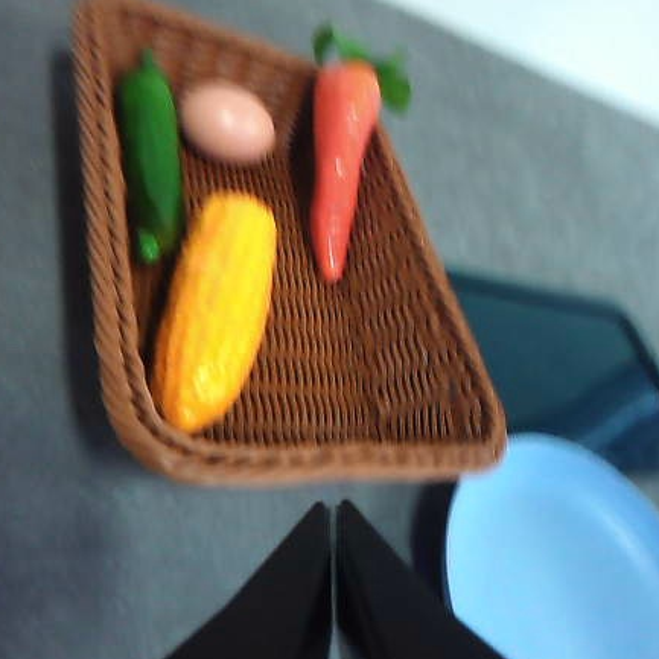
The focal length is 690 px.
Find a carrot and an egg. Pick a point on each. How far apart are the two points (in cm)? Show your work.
Carrot: at (343, 157), depth ≈ 44.3 cm
Egg: at (229, 122), depth ≈ 42.8 cm
Difference in the image plane ≈ 7.3 cm
Depth difference = 44.3 − 42.8 = 1.5 cm
Distance = √(difference in the image plane² + depth difference²) = √(7.3² + 1.5²) = 7.5 cm
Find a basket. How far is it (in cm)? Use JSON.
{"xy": [369, 401], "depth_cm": 39.9}
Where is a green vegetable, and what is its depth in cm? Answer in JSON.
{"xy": [152, 146], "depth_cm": 37.1}
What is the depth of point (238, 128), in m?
0.430
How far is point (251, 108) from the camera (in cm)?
43.7
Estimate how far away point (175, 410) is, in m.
0.289
